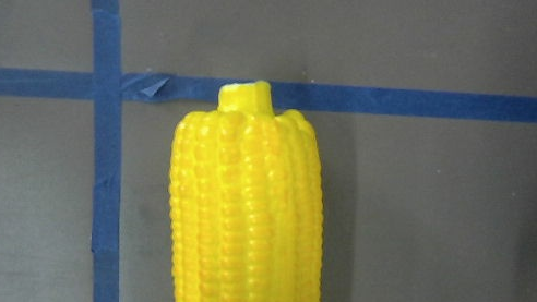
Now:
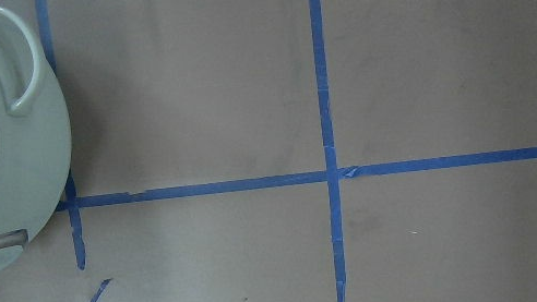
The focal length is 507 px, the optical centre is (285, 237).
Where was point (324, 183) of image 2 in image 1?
[88, 104]
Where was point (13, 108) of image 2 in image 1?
out of view
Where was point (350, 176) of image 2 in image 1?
[149, 95]
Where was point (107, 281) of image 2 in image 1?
out of view
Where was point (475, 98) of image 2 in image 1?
out of view
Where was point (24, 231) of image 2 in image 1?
out of view
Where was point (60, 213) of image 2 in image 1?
out of view
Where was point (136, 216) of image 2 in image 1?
out of view
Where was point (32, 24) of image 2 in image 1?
out of view
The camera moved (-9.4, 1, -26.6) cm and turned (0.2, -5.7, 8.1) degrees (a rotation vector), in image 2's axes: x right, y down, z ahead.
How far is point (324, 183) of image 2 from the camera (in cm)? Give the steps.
Same point in image 1: (88, 104)
Lens distortion: small
Without the rotation = (88, 104) rotated by (-0.2, 5.7, -8.1) degrees = (128, 135)
Shift in x = 128 - 324 = -196 px
Pixels from centre = 128 - 285 = -157 px
Depth = (focal length * move right - pixels from centre * move ahead) / shift = (507 * (-9.4) - (-157) * (-26.6)) / (-196) = (-4765.8 - 4176.2) / (-196) = -8942 / (-196) = 45.6 cm
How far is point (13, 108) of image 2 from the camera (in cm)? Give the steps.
Same point in image 1: out of view, so can't triangulate
Depth ≈ 33.1 cm
